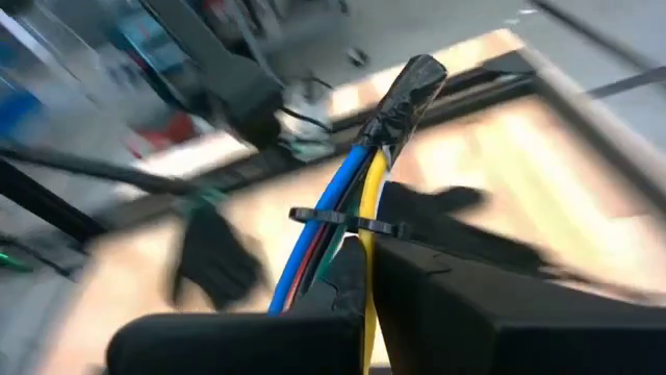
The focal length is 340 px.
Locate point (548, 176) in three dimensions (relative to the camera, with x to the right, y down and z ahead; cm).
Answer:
(22.7, -1.4, 35.4)

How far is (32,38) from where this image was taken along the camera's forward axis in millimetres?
3261

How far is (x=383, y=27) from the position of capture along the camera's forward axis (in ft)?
8.310

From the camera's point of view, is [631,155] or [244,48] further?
[244,48]

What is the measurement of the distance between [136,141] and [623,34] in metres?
2.909

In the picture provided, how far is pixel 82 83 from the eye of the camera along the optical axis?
11.845 feet

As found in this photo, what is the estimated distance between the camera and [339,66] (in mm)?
2394

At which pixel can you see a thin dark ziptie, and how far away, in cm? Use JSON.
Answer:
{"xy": [330, 218], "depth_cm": 10.7}

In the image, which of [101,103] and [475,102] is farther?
[101,103]

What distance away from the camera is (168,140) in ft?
6.805

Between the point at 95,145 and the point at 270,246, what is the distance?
328.2 cm

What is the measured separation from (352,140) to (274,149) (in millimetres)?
114

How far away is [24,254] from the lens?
0.604 meters

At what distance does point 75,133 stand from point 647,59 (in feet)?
14.322

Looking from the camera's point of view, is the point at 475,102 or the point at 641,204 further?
the point at 475,102

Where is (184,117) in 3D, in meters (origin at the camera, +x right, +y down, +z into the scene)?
(-0.946, -0.458, 2.116)

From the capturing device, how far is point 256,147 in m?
0.471

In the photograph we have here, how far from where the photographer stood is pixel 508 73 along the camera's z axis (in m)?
0.449
